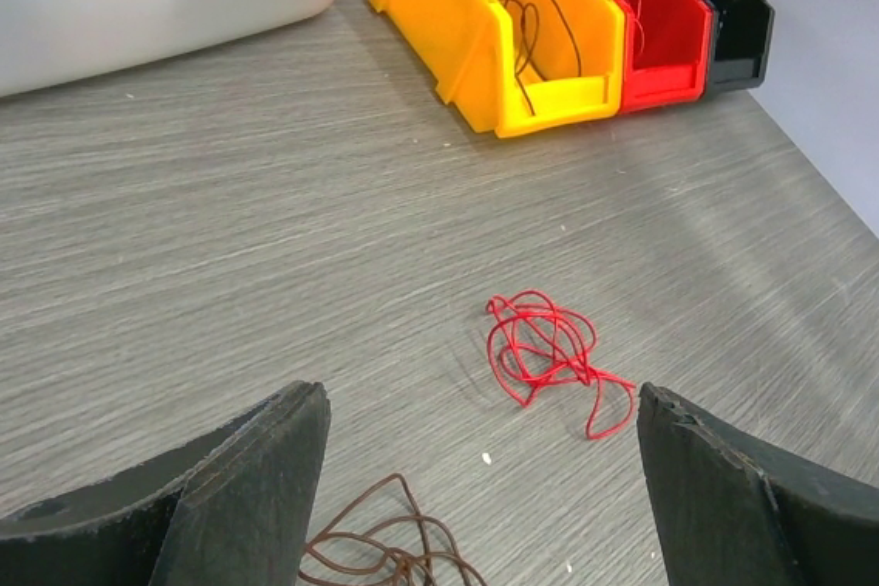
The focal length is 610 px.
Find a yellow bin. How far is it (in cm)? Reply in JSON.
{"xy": [547, 53], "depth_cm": 44.6}
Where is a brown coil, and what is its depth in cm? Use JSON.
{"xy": [410, 575], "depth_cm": 23.4}
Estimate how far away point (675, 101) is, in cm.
49.2
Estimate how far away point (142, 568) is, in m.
0.07
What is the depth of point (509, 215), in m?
0.37
